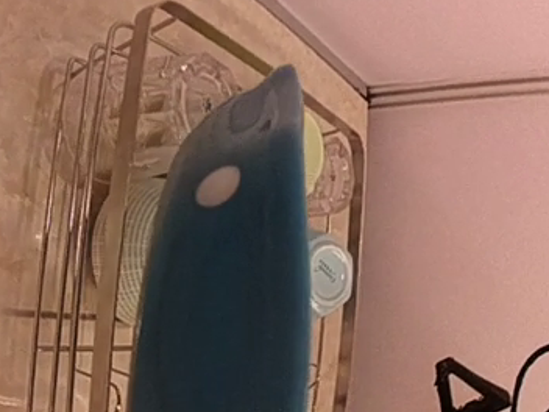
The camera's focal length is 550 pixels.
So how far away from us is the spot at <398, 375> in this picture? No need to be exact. Around 84 cm
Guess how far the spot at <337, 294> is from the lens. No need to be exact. Around 42 cm
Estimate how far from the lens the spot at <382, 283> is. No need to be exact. Around 89 cm
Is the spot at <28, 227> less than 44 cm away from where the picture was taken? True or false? True
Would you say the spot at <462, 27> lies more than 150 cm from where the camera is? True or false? False
